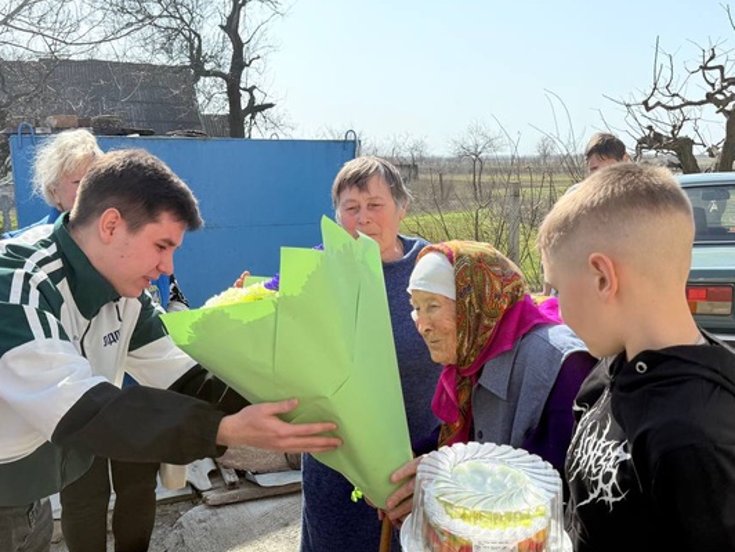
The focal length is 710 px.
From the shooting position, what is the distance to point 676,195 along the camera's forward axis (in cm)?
125

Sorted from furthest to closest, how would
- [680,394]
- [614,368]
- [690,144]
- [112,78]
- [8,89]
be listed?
1. [112,78]
2. [8,89]
3. [690,144]
4. [614,368]
5. [680,394]

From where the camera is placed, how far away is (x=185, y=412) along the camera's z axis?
1539mm

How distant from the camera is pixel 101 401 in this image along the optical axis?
1.50 metres

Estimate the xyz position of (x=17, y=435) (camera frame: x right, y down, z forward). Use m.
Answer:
(-0.90, 0.41, 1.84)

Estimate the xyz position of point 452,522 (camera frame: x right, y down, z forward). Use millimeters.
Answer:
(156, 451, 1280)

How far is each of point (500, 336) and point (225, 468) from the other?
10.5 feet

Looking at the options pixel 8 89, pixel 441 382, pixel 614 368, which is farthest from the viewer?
pixel 8 89

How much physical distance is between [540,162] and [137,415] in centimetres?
960

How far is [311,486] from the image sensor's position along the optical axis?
247 centimetres

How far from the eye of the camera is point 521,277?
1.91 meters

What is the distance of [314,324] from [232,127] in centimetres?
2260

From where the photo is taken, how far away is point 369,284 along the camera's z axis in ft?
4.97

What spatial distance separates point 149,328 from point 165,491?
251 cm

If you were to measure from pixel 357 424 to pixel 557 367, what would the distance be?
538 mm

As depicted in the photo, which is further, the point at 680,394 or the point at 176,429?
the point at 176,429

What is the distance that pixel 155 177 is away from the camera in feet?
5.89

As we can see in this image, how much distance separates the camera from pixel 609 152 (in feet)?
15.5

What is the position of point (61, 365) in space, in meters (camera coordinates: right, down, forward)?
(-0.66, 0.20, 1.55)

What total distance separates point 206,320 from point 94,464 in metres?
2.03

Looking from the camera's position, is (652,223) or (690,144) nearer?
(652,223)

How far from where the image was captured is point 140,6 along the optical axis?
69.2ft

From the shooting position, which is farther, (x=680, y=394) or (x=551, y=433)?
(x=551, y=433)
